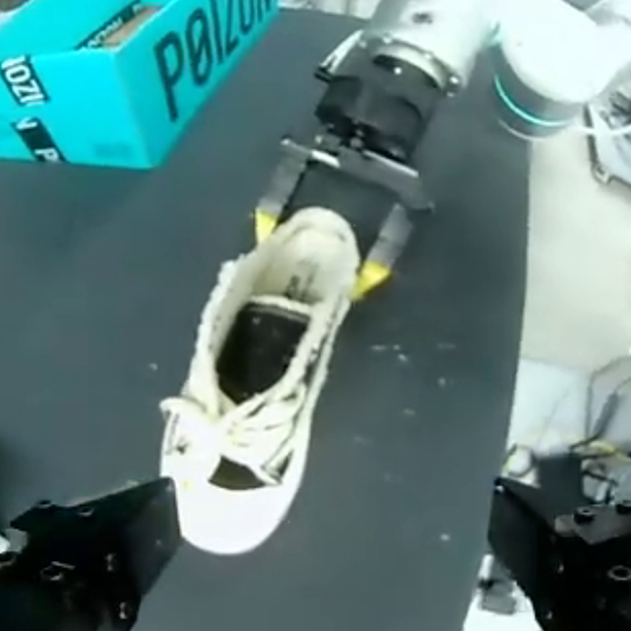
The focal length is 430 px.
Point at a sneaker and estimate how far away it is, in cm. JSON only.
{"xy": [235, 438], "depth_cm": 23.8}
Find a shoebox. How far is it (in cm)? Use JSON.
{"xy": [105, 64], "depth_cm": 27.2}
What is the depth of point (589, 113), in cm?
159.0
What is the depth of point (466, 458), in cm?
32.0
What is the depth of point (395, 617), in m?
0.272
